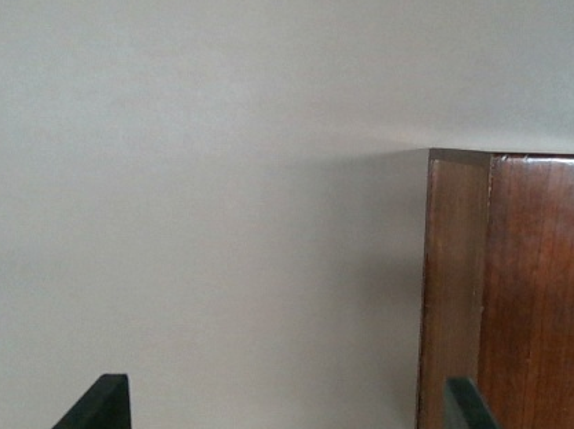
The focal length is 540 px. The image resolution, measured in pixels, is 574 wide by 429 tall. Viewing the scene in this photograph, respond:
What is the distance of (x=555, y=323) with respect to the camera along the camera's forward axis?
0.380 metres

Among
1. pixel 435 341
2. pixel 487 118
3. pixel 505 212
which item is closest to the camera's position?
pixel 505 212

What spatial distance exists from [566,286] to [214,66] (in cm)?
40.9

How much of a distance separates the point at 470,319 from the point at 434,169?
0.653 feet

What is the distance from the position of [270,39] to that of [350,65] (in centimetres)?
9.1

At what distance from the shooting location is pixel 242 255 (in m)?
0.607

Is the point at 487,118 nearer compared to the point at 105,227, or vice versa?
the point at 487,118

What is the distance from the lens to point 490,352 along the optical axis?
38.7cm

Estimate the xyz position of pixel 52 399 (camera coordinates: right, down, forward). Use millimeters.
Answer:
(-273, 217, 644)

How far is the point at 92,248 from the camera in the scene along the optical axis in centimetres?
61.7

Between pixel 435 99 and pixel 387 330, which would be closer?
pixel 435 99

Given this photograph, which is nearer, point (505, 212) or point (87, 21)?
point (505, 212)

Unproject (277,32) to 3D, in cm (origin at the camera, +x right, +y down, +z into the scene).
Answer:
(-1.0, -19.7, 57.3)

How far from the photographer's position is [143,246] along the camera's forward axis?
2.011 feet

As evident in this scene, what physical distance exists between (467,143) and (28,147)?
486 mm

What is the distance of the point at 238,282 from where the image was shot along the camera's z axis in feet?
2.007

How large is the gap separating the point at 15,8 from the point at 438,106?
0.471 meters

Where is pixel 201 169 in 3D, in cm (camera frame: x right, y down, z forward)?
(-9.4, -5.0, 59.7)

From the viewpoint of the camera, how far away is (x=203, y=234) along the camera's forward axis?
1.991 ft

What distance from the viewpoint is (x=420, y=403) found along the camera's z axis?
598 mm

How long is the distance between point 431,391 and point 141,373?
33.0 cm

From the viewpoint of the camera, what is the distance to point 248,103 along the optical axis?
0.585 m

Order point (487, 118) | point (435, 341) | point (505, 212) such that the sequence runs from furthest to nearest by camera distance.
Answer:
point (487, 118), point (435, 341), point (505, 212)
